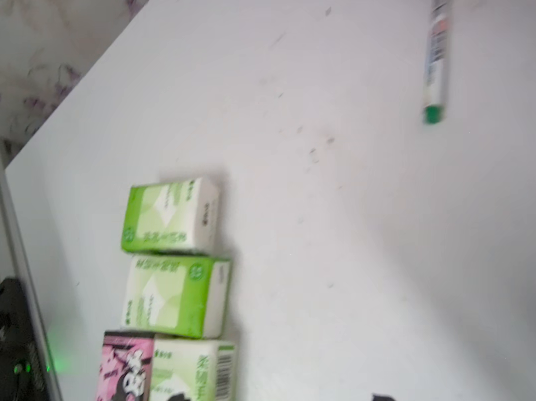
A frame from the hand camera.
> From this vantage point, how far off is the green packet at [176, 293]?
approximately 234 mm
